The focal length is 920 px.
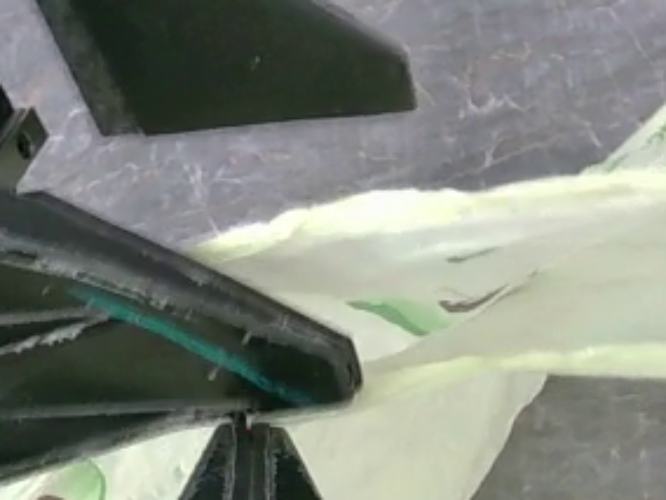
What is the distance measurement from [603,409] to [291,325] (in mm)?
322

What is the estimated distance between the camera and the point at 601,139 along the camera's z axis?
0.455 metres

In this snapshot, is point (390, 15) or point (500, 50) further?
point (390, 15)

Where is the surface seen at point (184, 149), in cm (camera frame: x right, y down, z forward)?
(-9.8, -6.5, 59.7)

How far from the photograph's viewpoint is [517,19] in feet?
1.627

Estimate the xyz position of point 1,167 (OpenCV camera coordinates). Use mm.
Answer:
(-72, -18, 196)

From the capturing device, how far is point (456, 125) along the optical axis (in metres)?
0.489

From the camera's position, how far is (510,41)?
1.621ft

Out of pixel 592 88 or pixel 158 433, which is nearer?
pixel 158 433

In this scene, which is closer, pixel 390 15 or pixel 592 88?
pixel 592 88

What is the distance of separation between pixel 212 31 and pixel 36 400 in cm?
8.7

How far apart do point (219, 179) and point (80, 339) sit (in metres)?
0.445

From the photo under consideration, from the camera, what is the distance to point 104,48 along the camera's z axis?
201mm

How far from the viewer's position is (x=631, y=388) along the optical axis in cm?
41.8

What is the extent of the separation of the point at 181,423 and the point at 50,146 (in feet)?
1.848

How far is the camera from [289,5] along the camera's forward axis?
18.6 centimetres

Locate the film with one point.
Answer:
[399, 468]

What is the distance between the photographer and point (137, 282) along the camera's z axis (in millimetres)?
125
